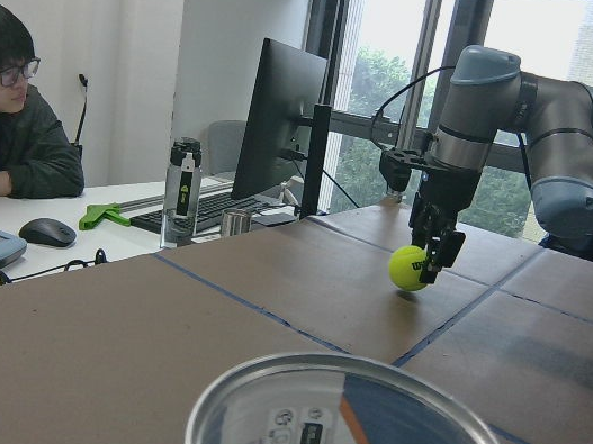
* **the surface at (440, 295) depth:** 805 millimeters
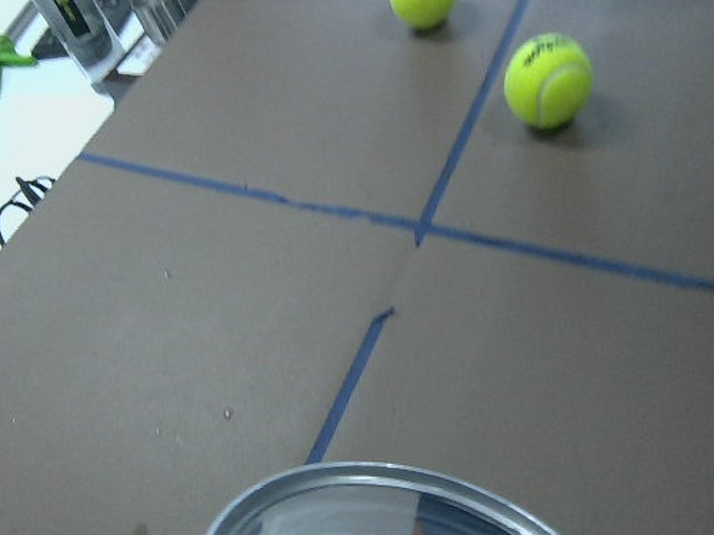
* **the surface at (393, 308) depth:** 498 millimeters
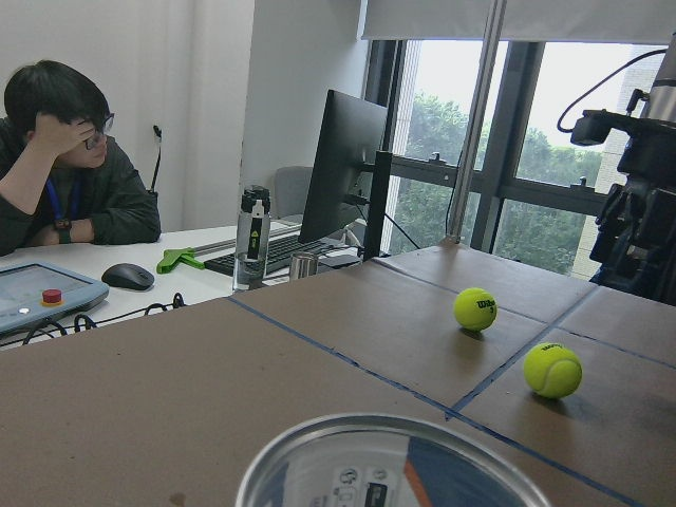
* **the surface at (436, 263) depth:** 1166 millimeters
